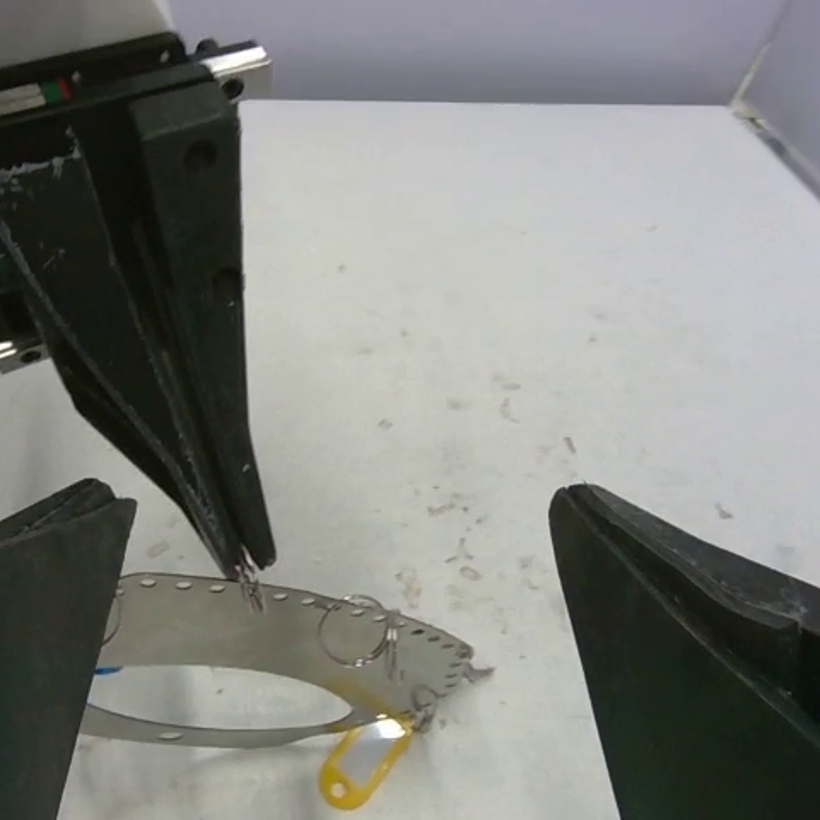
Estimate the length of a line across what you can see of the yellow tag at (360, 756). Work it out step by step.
Real size ≈ 2.3 cm
Opposite edges: (341, 742), (386, 776)
Size in pixels = √((386 - 341)² + (776 - 742)²) = 56 px
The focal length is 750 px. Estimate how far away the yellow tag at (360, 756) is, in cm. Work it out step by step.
Distance from the camera = focal length · real size / size in pixels = 750 · 2.3 / 56 = 30.8 cm
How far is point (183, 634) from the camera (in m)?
0.21
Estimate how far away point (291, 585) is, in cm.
35.5
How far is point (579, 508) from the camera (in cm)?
13.5
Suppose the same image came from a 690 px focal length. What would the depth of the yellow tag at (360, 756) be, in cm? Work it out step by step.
Distance from the camera = focal length · real size / size in pixels = 690 · 2.3 / 56 = 28.3 cm
